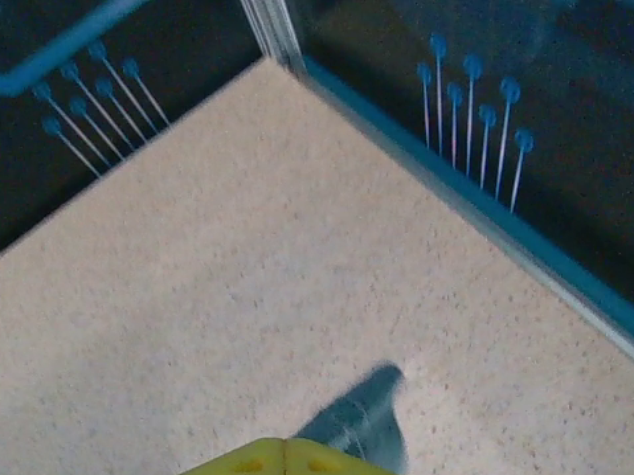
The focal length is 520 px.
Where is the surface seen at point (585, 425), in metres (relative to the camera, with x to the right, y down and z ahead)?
(0.191, 0.134, 0.373)

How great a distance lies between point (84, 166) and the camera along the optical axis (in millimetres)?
620

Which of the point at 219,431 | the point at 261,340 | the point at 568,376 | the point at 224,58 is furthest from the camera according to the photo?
the point at 224,58

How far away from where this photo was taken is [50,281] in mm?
563

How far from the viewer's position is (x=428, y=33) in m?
0.42

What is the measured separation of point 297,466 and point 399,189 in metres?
0.45

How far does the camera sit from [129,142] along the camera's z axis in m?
0.64

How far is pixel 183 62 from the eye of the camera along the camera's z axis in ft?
2.02

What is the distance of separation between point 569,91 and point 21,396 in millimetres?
543

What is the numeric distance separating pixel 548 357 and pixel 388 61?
296 millimetres

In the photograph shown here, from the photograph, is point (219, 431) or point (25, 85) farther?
point (25, 85)

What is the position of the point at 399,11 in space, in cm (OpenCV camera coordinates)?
(6.4, -18.0, 43.0)

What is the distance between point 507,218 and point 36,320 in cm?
49.3

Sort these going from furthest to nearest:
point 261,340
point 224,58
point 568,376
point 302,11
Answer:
point 224,58 > point 302,11 > point 261,340 > point 568,376

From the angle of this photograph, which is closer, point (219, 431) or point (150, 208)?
point (219, 431)

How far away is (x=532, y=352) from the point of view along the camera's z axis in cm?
40.8

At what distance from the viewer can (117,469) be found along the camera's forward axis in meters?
0.43

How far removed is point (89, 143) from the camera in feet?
1.99

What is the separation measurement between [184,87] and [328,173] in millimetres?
231

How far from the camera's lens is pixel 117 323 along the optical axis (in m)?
0.51

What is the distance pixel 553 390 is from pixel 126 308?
0.40 meters

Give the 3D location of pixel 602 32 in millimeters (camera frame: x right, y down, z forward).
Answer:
(147, -105, 284)
